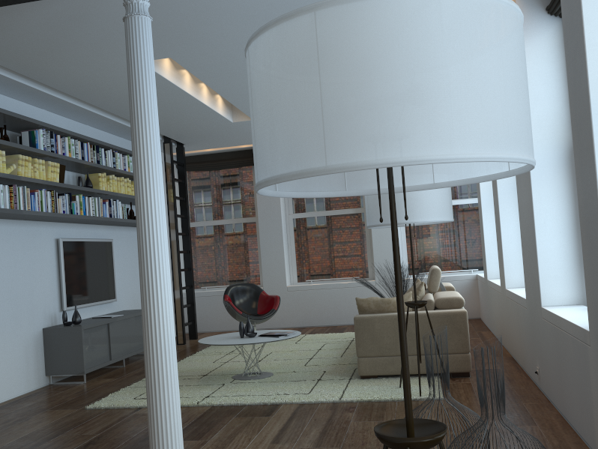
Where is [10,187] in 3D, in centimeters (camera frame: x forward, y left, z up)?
(600, 263, 34)

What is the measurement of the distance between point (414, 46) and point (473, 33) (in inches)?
5.5

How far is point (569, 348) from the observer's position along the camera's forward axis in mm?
4044

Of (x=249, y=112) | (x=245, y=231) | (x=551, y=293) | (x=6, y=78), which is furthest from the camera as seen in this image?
(x=245, y=231)

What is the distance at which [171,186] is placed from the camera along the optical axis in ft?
31.6

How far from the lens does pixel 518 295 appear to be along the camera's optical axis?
19.6ft

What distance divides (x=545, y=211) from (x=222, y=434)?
2.81 m

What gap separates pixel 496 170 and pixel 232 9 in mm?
3454

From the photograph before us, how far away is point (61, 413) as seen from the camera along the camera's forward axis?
18.1ft

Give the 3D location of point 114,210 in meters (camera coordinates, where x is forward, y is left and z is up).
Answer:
(8.08, 2.26, 0.17)

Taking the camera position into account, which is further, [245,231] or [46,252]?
[245,231]

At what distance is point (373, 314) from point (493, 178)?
433 centimetres

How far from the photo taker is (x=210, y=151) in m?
11.0

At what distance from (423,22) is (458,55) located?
101 millimetres

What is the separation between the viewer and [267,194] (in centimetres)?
183

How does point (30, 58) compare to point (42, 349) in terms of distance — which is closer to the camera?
point (30, 58)

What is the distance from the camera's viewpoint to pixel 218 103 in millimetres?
8251

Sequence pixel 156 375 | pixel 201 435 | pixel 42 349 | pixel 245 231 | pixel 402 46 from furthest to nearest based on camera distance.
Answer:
pixel 245 231 → pixel 42 349 → pixel 201 435 → pixel 156 375 → pixel 402 46

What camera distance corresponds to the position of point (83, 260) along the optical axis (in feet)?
25.5

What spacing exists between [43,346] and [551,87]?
17.9 feet

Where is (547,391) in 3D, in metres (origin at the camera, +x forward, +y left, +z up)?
(4.90, -1.82, -1.22)

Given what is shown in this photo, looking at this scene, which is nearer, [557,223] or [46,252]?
[557,223]

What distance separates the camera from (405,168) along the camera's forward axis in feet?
6.73
